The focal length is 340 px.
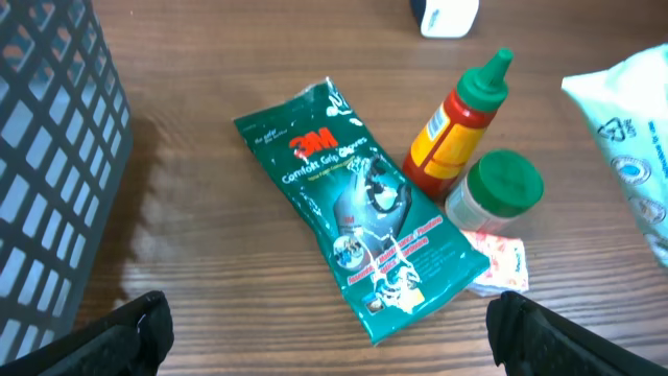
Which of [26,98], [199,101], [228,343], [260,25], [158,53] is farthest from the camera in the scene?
[260,25]

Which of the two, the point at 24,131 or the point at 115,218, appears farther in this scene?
the point at 115,218

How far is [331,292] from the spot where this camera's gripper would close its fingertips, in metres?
0.242

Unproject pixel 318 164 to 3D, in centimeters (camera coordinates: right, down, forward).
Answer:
(-1.8, -2.7, 37.7)

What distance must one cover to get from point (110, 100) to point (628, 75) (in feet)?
1.178

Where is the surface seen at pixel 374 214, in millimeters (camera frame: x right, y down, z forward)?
(40, 26, 350)

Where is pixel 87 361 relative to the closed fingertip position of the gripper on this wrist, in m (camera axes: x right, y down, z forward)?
(-0.047, 0.000, -0.031)

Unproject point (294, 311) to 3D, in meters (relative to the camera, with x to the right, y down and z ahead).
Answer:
(-0.038, 0.115, 0.316)

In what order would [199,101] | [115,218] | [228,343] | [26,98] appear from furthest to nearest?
1. [199,101]
2. [115,218]
3. [228,343]
4. [26,98]

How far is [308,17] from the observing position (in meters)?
0.546

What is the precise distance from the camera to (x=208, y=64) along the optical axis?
1.525ft

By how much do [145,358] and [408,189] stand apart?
12.07 inches

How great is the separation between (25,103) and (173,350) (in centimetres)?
21.4

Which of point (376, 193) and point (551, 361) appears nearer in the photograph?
point (551, 361)

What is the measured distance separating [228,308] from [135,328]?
249mm

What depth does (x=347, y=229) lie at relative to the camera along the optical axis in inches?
13.56

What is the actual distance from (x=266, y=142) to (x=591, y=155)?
0.441 meters

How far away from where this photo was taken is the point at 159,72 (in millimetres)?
445

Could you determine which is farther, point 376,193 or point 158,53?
point 158,53

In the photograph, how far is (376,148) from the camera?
1.281 feet

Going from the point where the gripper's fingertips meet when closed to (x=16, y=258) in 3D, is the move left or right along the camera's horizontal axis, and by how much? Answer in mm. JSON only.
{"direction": "left", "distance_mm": 191}

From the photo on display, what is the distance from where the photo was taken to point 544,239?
386 mm

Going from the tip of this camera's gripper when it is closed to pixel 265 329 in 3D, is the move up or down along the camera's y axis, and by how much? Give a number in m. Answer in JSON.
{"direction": "down", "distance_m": 0.093}

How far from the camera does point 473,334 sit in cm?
32.4

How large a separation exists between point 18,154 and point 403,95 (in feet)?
1.363

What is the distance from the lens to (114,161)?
0.323 meters

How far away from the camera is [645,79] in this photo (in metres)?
0.110
